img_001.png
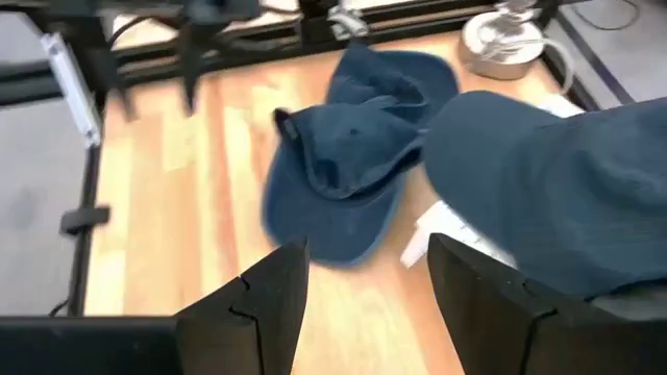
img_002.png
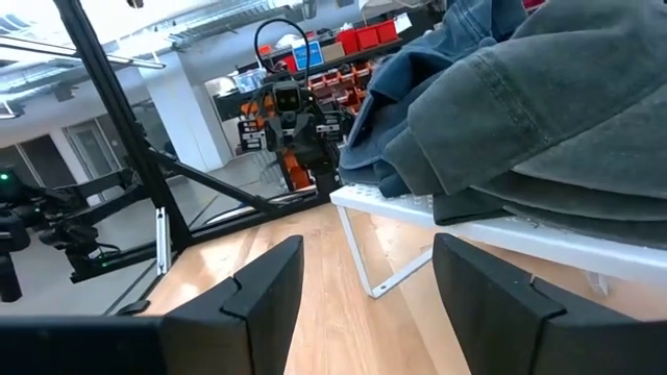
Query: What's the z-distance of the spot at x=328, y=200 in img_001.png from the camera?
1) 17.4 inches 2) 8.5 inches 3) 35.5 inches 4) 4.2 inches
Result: 1) 17.4 inches
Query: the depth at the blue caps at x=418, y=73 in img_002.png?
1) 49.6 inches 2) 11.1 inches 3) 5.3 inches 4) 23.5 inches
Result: 2) 11.1 inches
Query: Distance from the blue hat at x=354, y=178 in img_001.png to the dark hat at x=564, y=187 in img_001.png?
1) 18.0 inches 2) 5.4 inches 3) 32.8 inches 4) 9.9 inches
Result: 4) 9.9 inches
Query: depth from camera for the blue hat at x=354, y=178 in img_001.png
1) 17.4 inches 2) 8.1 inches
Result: 1) 17.4 inches
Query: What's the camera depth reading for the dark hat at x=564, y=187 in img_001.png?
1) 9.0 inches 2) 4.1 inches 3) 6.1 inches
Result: 1) 9.0 inches
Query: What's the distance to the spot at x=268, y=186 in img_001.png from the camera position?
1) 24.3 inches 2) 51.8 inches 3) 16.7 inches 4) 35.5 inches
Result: 3) 16.7 inches
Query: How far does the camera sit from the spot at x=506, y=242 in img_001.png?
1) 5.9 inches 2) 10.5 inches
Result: 2) 10.5 inches
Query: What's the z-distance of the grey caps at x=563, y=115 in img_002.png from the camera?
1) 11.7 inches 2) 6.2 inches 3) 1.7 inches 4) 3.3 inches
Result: 2) 6.2 inches
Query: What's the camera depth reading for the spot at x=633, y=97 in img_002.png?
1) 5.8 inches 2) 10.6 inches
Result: 1) 5.8 inches
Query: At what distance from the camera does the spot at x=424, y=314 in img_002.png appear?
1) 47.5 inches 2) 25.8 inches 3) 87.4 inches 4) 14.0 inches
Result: 4) 14.0 inches
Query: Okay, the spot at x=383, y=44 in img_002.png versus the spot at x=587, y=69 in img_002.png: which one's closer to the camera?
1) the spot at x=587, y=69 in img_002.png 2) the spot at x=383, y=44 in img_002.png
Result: 1) the spot at x=587, y=69 in img_002.png
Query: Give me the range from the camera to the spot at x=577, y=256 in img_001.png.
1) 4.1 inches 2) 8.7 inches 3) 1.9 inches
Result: 2) 8.7 inches
